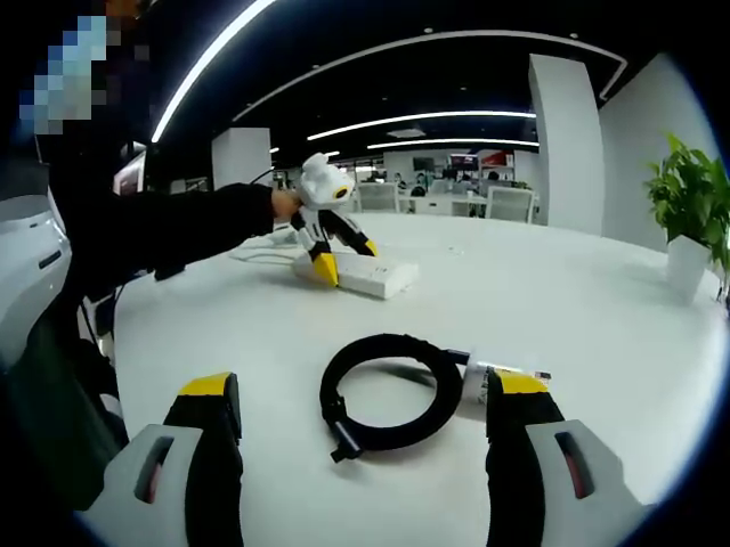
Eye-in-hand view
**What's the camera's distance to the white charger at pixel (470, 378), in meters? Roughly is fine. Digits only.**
0.14

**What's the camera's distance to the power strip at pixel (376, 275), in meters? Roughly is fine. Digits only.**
0.32

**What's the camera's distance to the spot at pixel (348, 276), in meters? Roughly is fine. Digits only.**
0.34

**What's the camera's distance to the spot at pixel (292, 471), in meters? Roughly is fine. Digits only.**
0.10

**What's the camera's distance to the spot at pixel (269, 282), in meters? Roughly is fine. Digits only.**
0.40

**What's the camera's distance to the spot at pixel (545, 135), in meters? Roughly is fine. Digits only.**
2.03

